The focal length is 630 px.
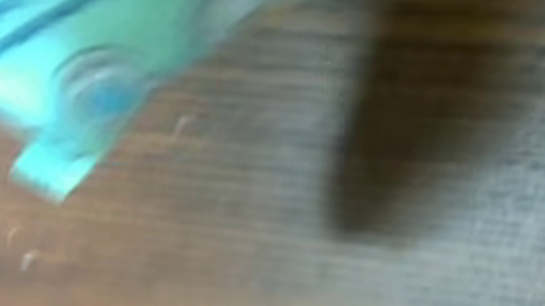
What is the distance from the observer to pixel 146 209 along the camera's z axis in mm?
117

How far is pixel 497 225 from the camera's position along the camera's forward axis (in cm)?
9.7

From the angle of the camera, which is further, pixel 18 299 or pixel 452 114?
pixel 18 299

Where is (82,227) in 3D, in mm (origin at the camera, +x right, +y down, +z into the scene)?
(-36, 14, 126)

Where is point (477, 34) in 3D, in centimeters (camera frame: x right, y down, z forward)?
(2.7, -1.6, 8.0)

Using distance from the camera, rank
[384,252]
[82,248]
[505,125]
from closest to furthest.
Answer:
1. [505,125]
2. [384,252]
3. [82,248]

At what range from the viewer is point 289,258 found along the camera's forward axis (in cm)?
11.5

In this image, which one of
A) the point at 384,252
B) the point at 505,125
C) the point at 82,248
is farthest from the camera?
the point at 82,248

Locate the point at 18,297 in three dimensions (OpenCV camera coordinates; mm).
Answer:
(-56, 32, 147)

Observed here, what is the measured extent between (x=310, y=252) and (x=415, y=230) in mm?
20

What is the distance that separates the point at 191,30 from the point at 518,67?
0.045m

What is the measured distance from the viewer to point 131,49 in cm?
9.5

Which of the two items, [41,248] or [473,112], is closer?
[473,112]

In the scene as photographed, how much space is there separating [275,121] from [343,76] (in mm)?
14

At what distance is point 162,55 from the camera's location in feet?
0.311

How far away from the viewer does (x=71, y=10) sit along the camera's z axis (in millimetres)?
93

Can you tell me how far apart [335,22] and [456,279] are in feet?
0.167

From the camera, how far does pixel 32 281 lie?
142mm

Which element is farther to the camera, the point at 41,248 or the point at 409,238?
the point at 41,248

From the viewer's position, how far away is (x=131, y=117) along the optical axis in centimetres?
10.5

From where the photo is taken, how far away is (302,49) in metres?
0.088
